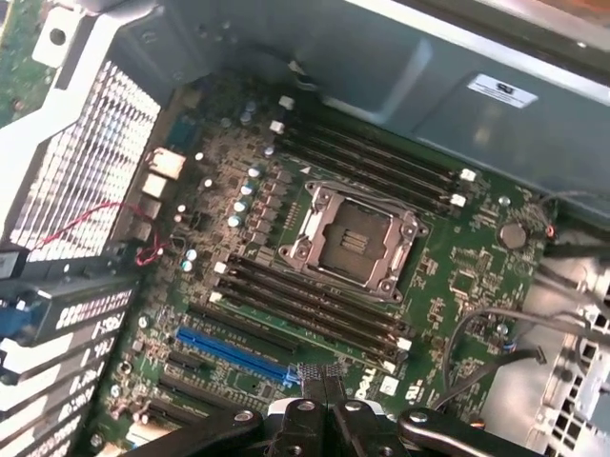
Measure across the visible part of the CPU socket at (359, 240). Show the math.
Real span ≈ 8.4 cm
Endpoints: (304, 222), (407, 256)
Span in pixels = sqrt((407 - 304)^2 + (256 - 222)^2) = 108 px
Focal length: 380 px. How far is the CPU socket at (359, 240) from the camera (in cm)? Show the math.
Distance from the camera = focal length * real span / span in pixels = 380 * 8.4 / 108 = 29.6 cm
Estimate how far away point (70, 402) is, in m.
0.258
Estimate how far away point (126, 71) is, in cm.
20.8
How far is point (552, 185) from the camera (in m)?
0.277
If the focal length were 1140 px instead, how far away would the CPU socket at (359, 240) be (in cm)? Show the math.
Distance from the camera = focal length * real span / span in pixels = 1140 * 8.4 / 108 = 88.7 cm
